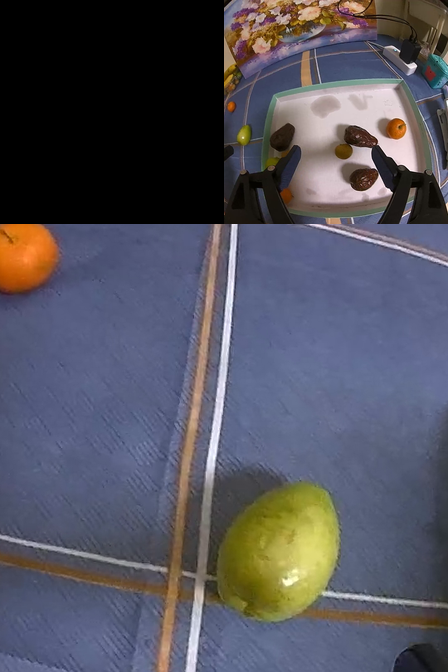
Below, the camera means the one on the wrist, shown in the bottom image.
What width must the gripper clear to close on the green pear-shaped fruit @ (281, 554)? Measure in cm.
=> 3.8
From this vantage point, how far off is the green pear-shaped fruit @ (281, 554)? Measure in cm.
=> 15.4
